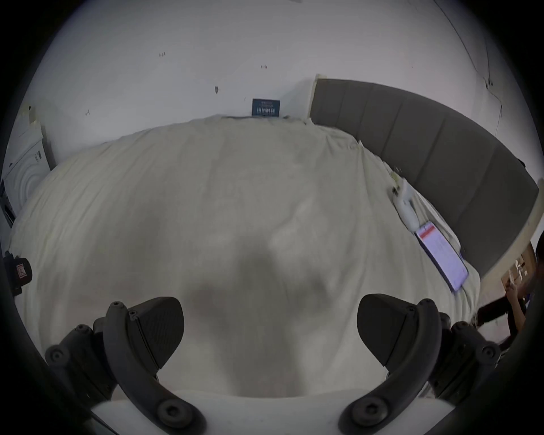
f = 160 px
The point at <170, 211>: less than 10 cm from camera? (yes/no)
No.
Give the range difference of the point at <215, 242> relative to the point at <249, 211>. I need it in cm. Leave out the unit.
-4.4
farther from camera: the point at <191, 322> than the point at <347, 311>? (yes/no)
No.
